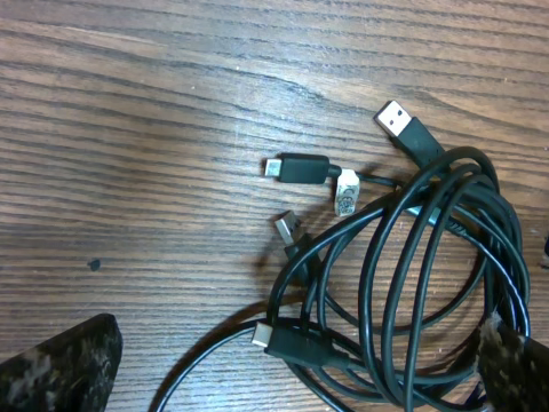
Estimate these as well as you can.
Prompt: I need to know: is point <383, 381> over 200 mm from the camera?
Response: No.

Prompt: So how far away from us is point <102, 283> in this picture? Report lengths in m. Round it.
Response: About 0.16 m from the camera.

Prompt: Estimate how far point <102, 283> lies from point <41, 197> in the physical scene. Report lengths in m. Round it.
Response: Best guess: 0.04 m.

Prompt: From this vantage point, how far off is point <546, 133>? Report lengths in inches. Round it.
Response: Somewhere near 7 in.

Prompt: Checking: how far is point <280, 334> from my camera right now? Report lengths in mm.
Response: Somewhere near 156 mm.

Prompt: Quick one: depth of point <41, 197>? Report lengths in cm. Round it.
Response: Roughly 15 cm.

